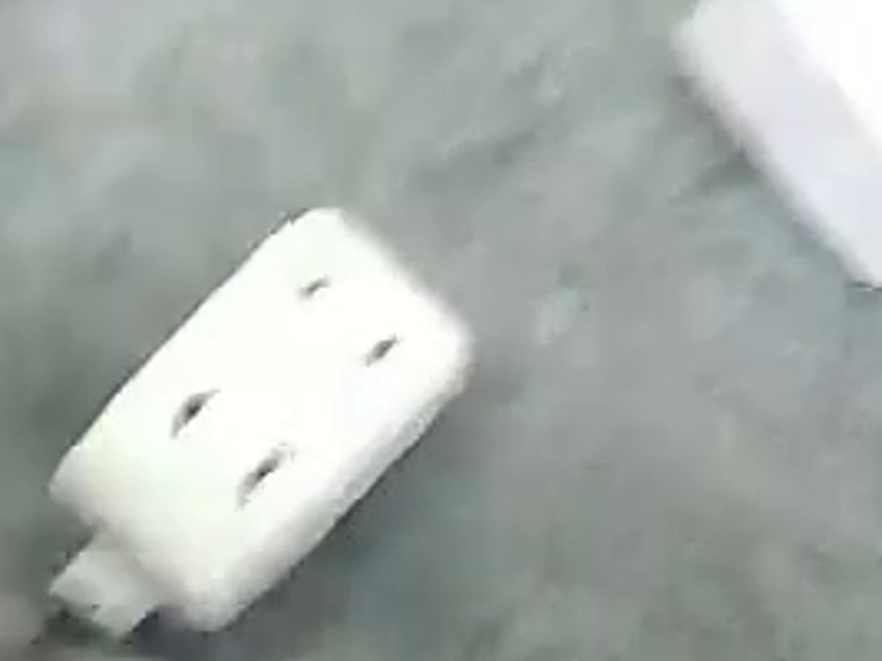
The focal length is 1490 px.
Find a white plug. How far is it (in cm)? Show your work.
Pixel: (302, 378)
Edges: (77, 613), (407, 271)
Size in the image = √((407 − 77)² + (613 − 271)²) = 475 px
Actual size ≈ 6.2 cm
Distance from the camera = focal length × actual size ÷ size in the image = 1490 × 6.2 ÷ 475 = 19.4 cm
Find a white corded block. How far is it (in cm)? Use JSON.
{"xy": [860, 71], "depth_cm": 19.4}
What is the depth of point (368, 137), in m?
0.218
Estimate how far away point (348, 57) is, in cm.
22.0
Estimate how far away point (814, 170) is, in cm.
20.9
